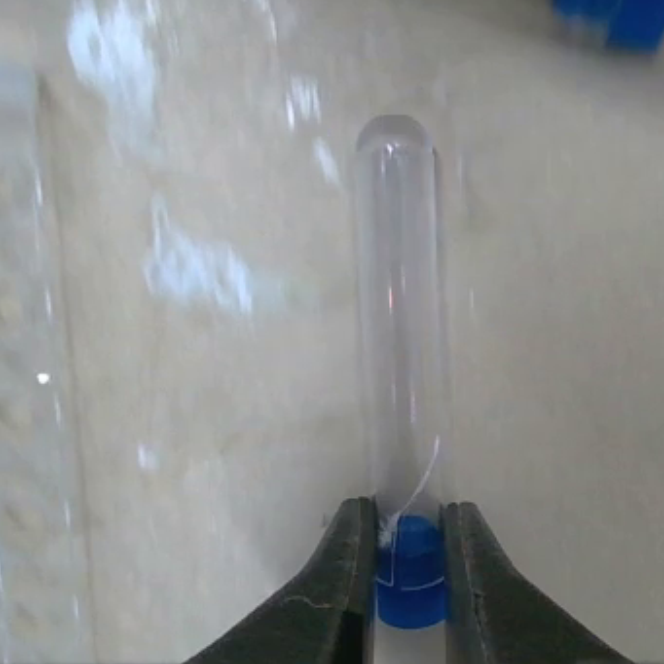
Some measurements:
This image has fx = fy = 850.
> Give me the range from the camera to the tube seen at (396,162). Tell me briefly.
5.4 in.
> I'd like to know the width of the tube seen at (396,162). Tell me briefly.
0.6 in, roughly.
> What is the longest dimension of the tube seen at (396,162)? Tell me briefly.
Best guess, 3.3 in.
